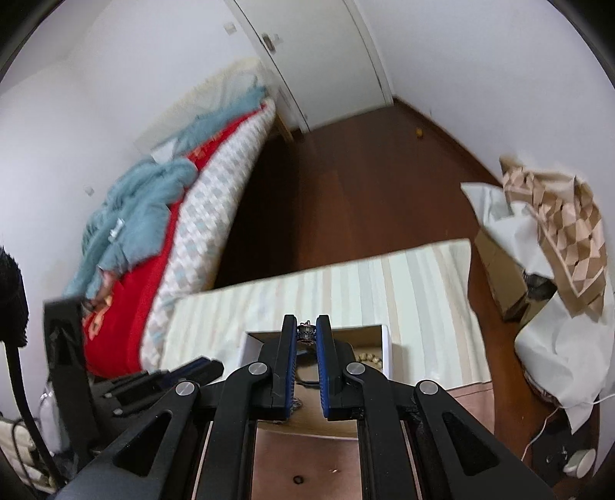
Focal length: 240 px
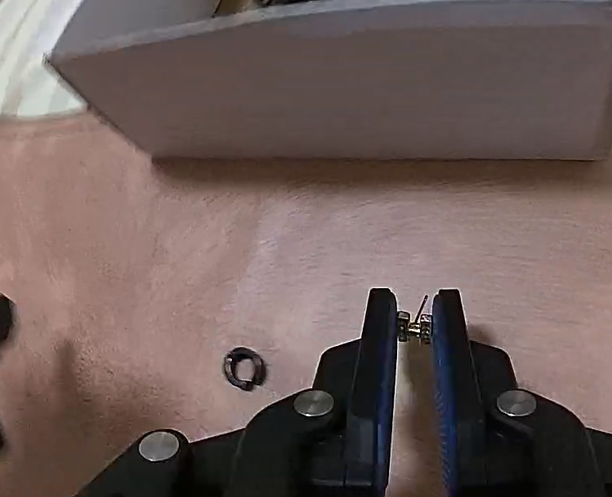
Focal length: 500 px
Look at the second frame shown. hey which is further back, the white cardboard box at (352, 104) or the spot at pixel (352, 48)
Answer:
the white cardboard box at (352, 104)
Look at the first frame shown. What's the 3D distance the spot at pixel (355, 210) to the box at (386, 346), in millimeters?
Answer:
~984 mm
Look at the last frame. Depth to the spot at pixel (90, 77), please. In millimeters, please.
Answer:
~156 mm
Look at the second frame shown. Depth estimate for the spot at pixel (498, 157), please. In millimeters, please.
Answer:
~152 mm
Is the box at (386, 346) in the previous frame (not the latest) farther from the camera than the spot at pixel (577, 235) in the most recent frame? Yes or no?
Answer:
yes
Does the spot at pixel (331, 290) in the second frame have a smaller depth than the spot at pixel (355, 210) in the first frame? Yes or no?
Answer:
yes
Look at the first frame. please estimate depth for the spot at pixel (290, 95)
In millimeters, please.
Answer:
~1739 mm
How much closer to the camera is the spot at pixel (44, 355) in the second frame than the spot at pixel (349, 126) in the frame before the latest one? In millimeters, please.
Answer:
1545 mm
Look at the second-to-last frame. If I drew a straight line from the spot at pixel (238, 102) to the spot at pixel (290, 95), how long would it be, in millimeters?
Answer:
~524 mm
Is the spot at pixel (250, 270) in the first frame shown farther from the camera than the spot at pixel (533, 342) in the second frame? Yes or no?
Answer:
yes
